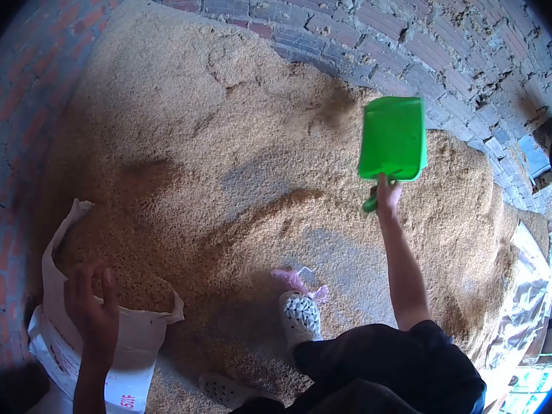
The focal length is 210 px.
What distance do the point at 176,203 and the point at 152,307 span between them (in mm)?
313

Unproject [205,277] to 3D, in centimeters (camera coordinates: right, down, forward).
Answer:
(-20.1, 20.0, 55.2)

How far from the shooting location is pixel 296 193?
72.7cm

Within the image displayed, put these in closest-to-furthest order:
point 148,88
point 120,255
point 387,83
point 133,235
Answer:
point 120,255 → point 133,235 → point 148,88 → point 387,83

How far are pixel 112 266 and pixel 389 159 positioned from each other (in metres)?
0.924

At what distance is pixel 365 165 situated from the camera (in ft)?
2.190

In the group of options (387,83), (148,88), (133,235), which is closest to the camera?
(133,235)

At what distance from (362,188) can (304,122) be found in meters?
0.344

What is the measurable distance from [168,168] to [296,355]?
2.284 ft

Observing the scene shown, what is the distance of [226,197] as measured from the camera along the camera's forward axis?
68.7 centimetres

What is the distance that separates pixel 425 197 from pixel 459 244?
347 mm

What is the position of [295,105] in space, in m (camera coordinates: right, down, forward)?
(0.075, -0.391, 0.744)

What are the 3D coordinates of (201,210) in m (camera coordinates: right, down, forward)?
(-0.235, 0.010, 0.637)

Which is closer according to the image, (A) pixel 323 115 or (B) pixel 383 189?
(B) pixel 383 189

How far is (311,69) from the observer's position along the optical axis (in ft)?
2.149

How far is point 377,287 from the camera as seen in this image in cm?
67.5

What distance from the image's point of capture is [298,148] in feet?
2.577

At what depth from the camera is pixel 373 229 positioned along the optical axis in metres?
0.726

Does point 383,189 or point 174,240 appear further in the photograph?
point 174,240

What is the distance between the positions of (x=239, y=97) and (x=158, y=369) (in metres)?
0.995

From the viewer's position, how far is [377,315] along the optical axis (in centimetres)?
63.6

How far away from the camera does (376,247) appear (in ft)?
2.353

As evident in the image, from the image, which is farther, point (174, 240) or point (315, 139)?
point (315, 139)
